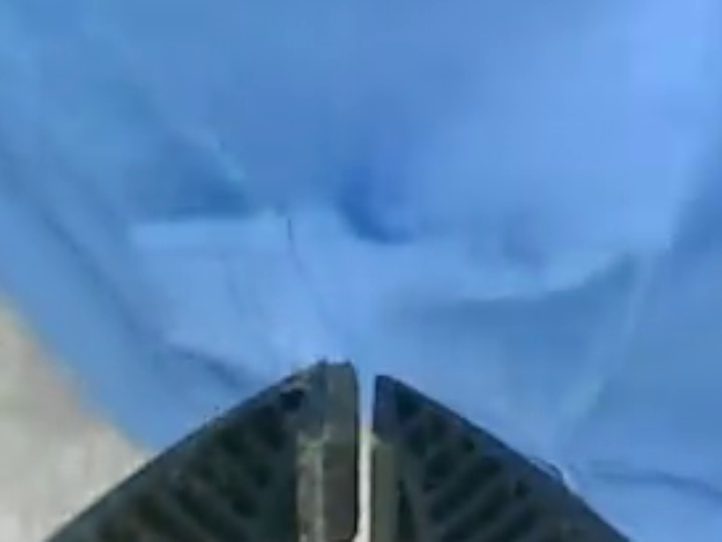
Relative to the camera, point <101, 479> sits at a depth of eighteen centimetres.
The distance between the lens and point <194, 3> is thirteen centimetres.
The scene depth at point <612, 27> is thirteen centimetres.
